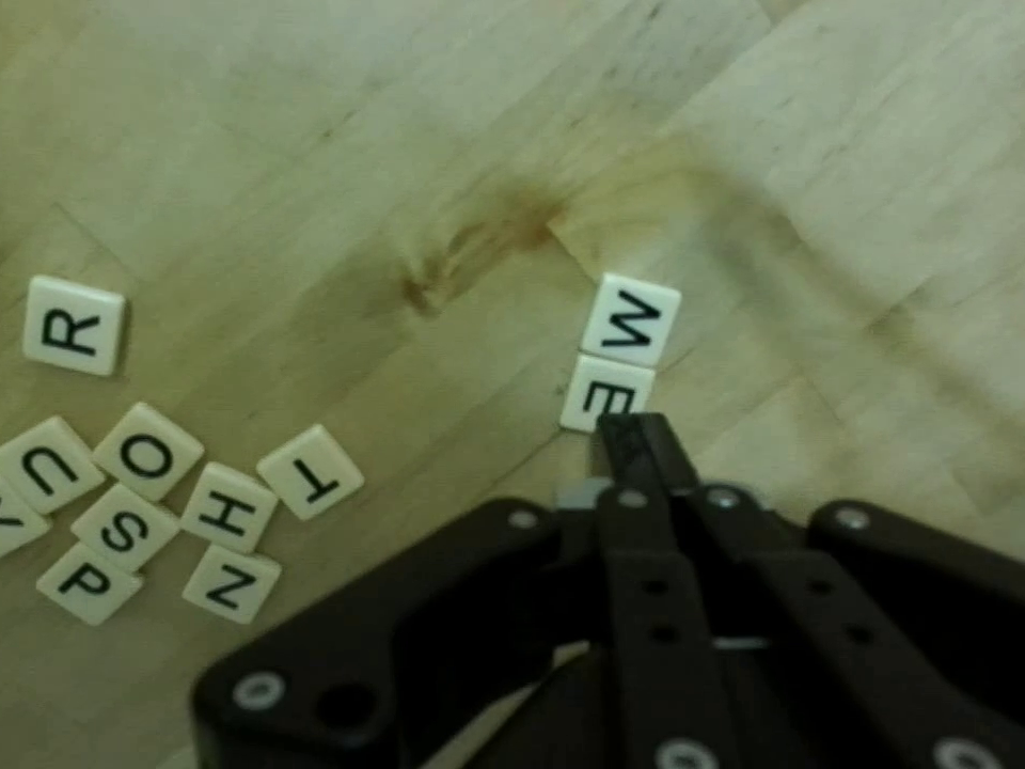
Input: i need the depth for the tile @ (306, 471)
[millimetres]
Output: 185
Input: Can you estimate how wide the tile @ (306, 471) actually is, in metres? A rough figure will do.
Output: 0.02
